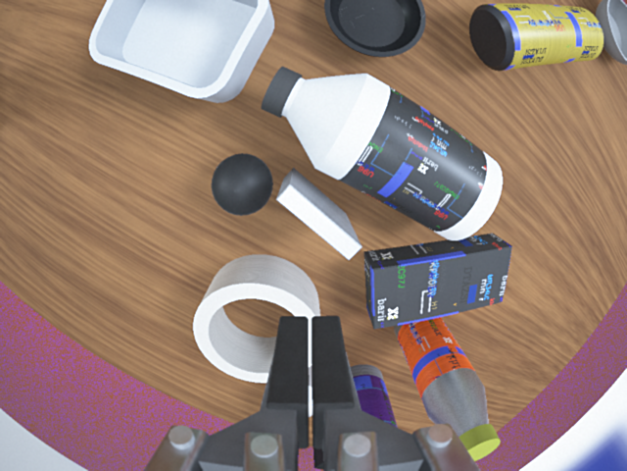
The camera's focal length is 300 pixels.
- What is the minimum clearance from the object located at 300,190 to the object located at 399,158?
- 0.013m
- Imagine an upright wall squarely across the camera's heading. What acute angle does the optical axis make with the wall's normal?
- 69°
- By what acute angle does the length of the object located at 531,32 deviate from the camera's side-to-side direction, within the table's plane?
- 20°
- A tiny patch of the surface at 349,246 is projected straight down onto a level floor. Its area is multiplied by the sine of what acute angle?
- 89°
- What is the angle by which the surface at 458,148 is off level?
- 37°
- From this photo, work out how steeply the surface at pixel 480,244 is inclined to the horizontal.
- 90°
